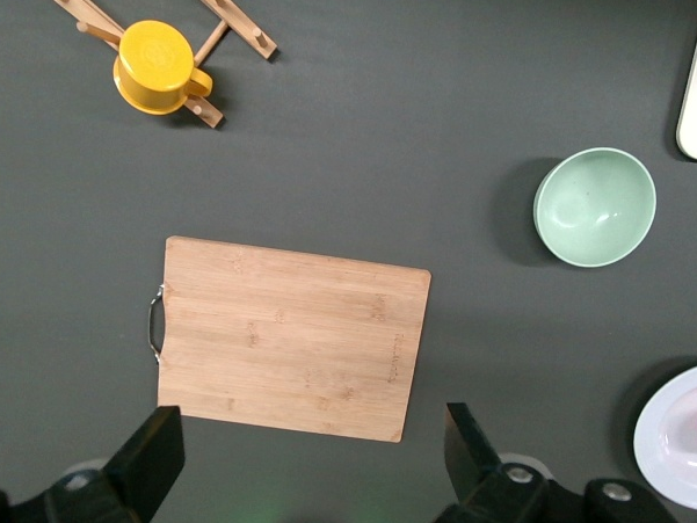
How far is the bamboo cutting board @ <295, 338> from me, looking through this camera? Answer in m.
Approx. 0.574 meters.
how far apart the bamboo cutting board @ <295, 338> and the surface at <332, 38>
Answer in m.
Approx. 0.364 meters.
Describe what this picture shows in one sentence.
A wooden cutting board with a metal handle lies on a dark grey surface, with a yellow mug on a wooden rack, a pale green bowl and a partly visible white dish around it, and black gripper parts at the bottom edge.
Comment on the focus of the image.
Mostly sharp and clear
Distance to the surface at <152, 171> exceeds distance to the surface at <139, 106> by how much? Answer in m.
Approx. 0.072 meters.
